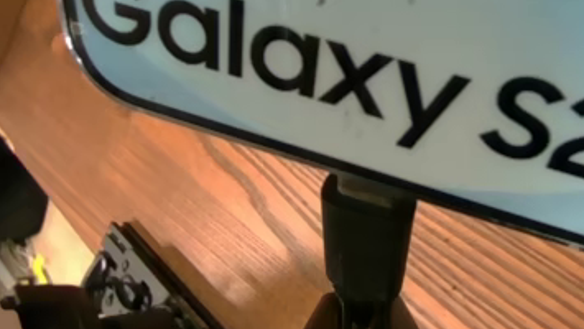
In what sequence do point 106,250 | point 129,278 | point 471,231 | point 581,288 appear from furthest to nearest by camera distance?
point 106,250 → point 129,278 → point 471,231 → point 581,288

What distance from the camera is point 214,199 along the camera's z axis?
0.493 meters

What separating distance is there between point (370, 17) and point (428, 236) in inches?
12.79

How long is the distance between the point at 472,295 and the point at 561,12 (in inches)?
12.59

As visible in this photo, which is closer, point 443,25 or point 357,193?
point 443,25

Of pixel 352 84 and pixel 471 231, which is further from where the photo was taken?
pixel 471 231

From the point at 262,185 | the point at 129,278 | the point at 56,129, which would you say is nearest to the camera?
the point at 262,185

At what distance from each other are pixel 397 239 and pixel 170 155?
47.8 centimetres

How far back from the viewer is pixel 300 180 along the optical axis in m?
0.432

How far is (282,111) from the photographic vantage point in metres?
0.058

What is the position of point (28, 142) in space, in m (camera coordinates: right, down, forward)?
(-0.331, -0.030, 0.727)

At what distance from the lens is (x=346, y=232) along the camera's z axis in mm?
84

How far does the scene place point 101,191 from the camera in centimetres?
60.8

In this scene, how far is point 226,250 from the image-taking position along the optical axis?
1.564 ft

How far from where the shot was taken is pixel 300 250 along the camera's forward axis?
42.5cm

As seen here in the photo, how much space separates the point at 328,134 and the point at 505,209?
2.0 cm

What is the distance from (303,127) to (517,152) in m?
0.023

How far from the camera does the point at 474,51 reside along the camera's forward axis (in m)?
0.046

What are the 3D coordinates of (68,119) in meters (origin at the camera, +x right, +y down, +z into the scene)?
(-0.263, -0.056, 0.672)

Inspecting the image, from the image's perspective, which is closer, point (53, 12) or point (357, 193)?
point (357, 193)

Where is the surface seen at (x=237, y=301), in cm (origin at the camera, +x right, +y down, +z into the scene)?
(-4.3, 11.3, 46.2)

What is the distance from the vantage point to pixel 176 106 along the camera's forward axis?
0.063 m

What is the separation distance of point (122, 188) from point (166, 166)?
0.238ft
